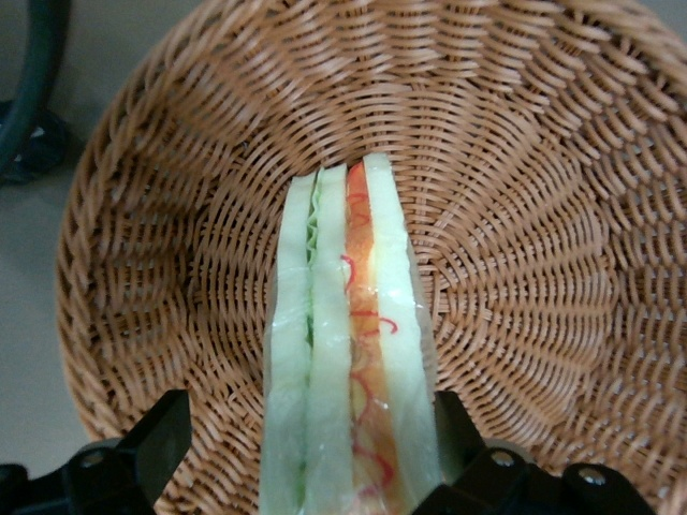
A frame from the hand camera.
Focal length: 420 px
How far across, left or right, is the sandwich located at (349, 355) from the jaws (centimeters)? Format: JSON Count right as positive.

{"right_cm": 1.3}

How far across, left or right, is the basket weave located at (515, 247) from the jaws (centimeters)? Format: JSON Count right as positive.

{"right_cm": 9.5}

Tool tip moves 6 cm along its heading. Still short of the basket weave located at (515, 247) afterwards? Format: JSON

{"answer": false}

